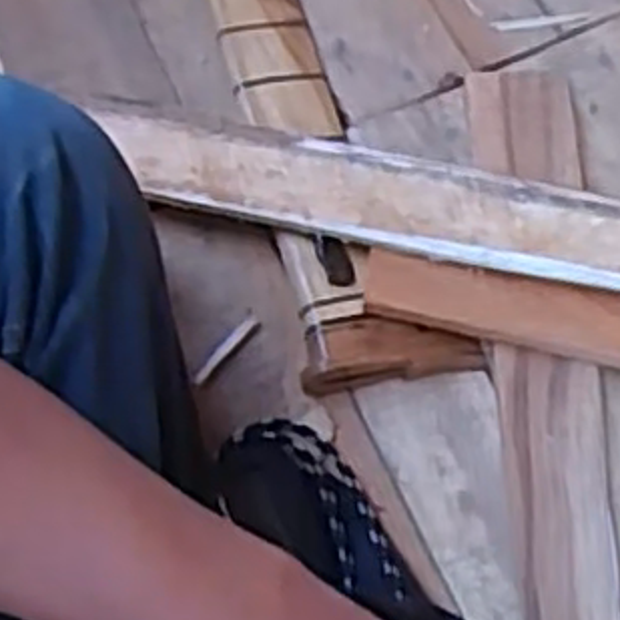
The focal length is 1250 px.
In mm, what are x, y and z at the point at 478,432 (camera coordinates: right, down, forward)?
(89, 64, 677)

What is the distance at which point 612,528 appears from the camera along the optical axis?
25.22 inches

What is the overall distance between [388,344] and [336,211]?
0.250 feet

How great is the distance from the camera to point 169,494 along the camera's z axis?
1.436ft

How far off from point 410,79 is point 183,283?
0.191 meters

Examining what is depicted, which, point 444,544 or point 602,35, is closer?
point 444,544

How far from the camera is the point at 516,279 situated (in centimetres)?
66.5

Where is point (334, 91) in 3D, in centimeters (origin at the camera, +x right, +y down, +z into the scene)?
(1.5, -13.5, 76.4)

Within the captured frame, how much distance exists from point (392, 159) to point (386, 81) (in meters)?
0.093

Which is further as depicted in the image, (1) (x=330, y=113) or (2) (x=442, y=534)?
(1) (x=330, y=113)

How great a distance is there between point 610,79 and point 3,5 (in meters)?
0.384

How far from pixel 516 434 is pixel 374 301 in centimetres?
10.1

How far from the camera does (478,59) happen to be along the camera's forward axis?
769mm

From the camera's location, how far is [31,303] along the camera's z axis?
465mm

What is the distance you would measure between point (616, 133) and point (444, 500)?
0.815 ft

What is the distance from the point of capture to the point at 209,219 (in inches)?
28.66

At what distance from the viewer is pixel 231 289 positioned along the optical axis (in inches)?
27.99

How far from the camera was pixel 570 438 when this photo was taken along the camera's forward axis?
0.660 m

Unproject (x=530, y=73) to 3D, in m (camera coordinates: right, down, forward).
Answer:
(0.133, -0.142, 0.744)

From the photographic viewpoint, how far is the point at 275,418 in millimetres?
677

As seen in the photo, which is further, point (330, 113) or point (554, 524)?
point (330, 113)
